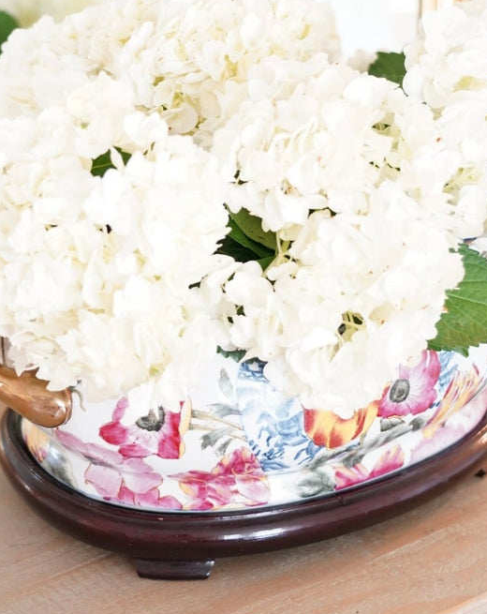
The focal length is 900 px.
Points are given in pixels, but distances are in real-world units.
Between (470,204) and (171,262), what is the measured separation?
198mm

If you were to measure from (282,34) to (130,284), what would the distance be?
242mm

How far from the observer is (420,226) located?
0.48 m

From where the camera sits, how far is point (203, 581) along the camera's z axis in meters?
0.61

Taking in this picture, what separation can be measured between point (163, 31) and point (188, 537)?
1.06 feet

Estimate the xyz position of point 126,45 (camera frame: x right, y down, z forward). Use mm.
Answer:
(-75, -167, 569)

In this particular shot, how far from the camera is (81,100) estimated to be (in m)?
0.47

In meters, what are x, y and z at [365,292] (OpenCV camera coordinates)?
(0.06, -0.01, 0.48)

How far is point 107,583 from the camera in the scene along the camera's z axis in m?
0.61

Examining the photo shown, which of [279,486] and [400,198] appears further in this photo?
[279,486]

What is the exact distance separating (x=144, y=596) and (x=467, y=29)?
1.37 feet

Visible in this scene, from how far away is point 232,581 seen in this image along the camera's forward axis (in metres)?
0.61

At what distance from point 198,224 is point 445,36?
228mm

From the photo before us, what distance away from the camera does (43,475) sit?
0.65 metres

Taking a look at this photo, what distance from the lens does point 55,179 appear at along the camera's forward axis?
0.45 meters

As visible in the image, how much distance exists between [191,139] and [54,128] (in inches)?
3.0

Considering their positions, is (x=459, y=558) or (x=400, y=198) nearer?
(x=400, y=198)

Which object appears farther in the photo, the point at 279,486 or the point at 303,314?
the point at 279,486

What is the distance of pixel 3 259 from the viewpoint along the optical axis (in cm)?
46

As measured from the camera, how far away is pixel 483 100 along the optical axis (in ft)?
1.78

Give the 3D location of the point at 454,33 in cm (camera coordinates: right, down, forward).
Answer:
(13, -17, 56)
